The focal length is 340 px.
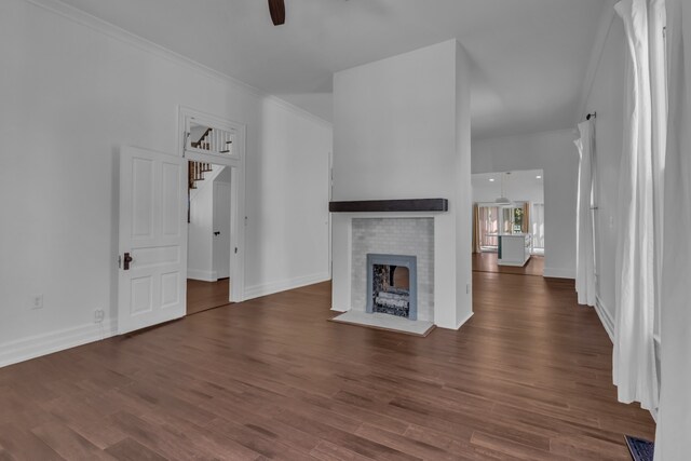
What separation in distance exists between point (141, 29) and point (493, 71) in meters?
4.36

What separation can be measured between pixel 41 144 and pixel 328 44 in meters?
3.04

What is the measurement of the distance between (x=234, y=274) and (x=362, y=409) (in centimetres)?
347

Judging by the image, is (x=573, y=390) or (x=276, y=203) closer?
(x=573, y=390)

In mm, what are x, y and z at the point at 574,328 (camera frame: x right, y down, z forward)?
(2550, 1092, 3820)

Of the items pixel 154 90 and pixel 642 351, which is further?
pixel 154 90

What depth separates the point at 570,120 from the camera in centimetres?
688

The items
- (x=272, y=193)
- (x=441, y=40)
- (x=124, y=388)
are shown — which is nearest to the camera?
(x=124, y=388)

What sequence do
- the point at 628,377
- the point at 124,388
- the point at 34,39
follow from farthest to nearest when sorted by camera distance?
the point at 34,39 → the point at 124,388 → the point at 628,377

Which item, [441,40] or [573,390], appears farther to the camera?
[441,40]

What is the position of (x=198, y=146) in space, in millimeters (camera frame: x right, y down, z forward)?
(-3139, -1794, 7320)

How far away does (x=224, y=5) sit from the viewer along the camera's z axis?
3.31 m

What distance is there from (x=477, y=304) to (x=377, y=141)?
2728 millimetres

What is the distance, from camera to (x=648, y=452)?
5.65 ft

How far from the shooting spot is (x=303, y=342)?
339 cm

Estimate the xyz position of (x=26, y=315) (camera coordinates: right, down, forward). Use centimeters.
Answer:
(-283, 76, 305)

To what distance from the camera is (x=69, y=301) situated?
333 cm

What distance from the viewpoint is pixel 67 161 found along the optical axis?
10.9 ft

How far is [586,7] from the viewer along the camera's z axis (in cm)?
330

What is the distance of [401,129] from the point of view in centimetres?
416

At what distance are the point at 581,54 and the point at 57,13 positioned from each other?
18.7 feet

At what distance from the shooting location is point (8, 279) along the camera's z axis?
294cm

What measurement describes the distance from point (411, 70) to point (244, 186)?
9.39 ft
